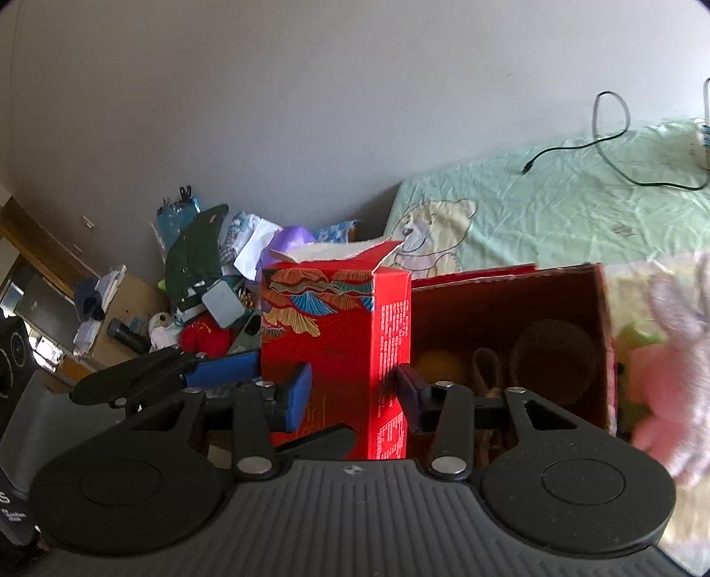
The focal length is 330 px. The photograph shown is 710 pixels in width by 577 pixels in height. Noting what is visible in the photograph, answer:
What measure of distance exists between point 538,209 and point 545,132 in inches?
7.01

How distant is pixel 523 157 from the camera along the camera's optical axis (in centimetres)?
48.7

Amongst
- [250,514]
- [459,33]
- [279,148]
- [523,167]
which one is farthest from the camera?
[279,148]

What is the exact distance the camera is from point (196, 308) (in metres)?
0.720

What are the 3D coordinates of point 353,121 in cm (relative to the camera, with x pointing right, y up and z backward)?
(0.4, 32.0, -56.9)

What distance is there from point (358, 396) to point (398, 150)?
1.870 ft

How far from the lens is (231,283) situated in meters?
0.675

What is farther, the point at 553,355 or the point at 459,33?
the point at 459,33

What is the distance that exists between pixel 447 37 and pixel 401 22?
75 millimetres

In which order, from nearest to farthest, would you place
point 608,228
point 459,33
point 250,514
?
point 250,514 → point 608,228 → point 459,33

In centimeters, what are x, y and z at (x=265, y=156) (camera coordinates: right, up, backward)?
(-19.8, 30.7, -69.5)

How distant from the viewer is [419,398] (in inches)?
3.87

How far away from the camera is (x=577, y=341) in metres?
0.239

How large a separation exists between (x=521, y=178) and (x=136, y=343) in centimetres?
103.7

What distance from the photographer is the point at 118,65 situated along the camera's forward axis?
1.693 ft

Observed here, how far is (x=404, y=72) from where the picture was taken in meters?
0.456

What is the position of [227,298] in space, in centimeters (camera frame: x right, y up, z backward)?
(-23.7, -1.6, -60.2)

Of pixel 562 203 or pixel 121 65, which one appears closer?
pixel 562 203

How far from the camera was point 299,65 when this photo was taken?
48.8 centimetres

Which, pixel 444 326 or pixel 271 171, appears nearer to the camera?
pixel 444 326

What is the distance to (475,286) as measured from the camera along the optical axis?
25.6 centimetres

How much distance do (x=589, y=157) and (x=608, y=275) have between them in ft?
0.792

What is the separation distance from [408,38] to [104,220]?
144.6cm
